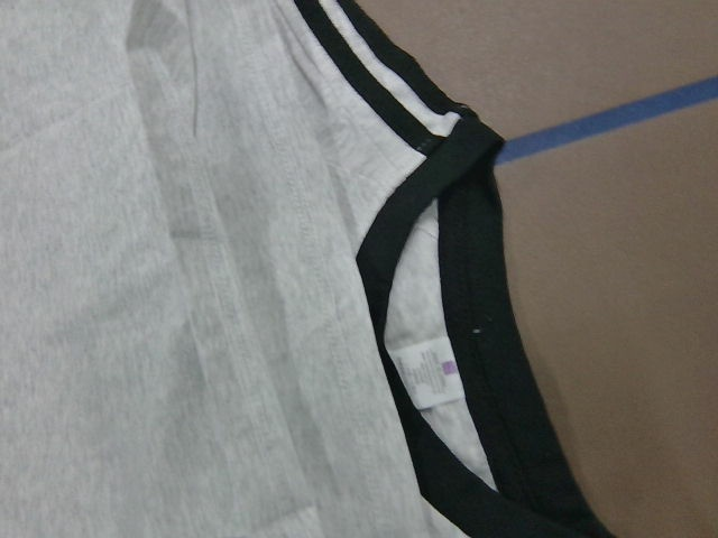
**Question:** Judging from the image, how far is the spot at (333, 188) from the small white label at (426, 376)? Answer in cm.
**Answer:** It's about 9.6 cm.

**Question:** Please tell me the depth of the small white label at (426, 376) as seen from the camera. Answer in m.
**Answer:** 0.217 m or so.

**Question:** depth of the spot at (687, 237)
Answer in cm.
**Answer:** Somewhere near 21.3 cm.

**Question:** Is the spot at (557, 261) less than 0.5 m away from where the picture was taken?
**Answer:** Yep.

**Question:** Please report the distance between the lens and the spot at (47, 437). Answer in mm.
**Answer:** It's roughly 237 mm from the lens.

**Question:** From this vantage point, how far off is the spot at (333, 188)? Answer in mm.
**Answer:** Somewhere near 244 mm.

